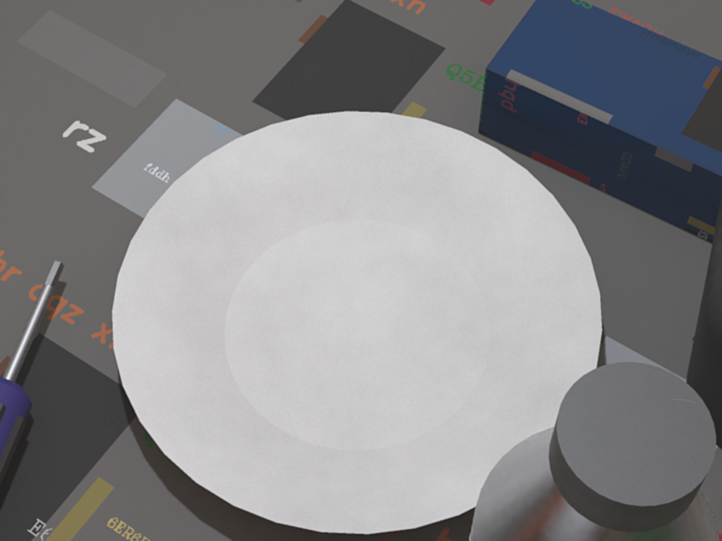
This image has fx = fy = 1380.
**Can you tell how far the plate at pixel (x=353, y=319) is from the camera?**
approximately 46.7 cm

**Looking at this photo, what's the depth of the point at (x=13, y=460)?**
approximately 44.4 cm

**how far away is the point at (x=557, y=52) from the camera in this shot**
approximately 48.6 cm

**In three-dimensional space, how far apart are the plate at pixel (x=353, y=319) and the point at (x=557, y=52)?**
approximately 12.0 cm

